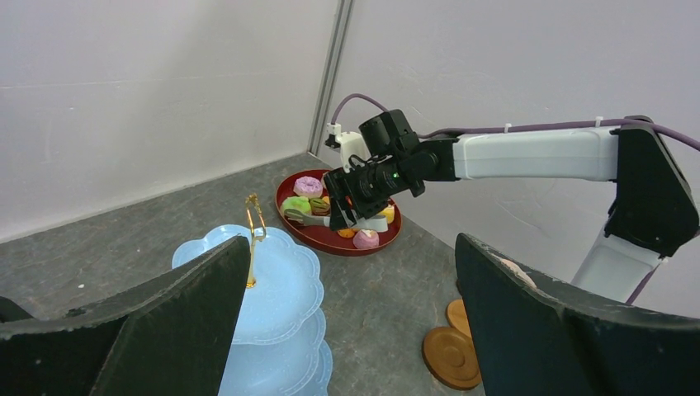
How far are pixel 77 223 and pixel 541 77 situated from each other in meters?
0.89

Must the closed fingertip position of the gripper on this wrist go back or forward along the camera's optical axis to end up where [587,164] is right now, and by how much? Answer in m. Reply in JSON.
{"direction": "forward", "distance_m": 0.232}

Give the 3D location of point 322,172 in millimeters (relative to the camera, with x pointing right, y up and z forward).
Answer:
(-87, 69, 931)

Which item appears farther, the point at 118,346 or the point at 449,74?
the point at 449,74

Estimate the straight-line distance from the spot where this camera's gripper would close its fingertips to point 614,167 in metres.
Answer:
0.35

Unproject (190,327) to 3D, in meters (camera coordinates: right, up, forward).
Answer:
(-0.044, -0.034, 0.094)

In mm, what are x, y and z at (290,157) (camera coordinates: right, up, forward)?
(-182, 119, 1006)

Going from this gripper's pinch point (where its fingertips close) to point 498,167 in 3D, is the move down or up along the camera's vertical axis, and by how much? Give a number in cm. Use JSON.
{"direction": "up", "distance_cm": 5.8}

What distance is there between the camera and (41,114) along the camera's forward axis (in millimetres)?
540

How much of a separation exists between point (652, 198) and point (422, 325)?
41.4 cm

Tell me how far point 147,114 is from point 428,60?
588mm

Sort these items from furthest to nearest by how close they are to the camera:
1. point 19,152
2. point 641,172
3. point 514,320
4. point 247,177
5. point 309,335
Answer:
1. point 247,177
2. point 19,152
3. point 309,335
4. point 641,172
5. point 514,320

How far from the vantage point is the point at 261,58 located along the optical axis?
788 millimetres

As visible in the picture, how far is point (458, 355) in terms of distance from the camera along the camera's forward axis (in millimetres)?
602

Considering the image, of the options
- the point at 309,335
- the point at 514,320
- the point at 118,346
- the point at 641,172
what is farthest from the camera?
the point at 309,335

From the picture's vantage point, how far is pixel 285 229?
2.478 feet

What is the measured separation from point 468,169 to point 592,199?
38.5 centimetres

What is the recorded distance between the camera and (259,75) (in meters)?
0.81

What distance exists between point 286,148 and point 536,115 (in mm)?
632

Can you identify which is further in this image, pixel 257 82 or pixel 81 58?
pixel 257 82

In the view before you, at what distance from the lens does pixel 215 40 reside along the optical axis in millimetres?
687

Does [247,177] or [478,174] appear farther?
[247,177]

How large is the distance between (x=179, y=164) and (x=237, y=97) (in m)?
0.19

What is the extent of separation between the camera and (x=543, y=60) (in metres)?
0.66

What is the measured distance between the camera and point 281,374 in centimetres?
40.2

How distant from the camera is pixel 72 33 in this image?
0.52 metres

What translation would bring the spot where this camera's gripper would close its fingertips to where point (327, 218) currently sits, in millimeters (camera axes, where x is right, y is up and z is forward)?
(-58, -21, 605)
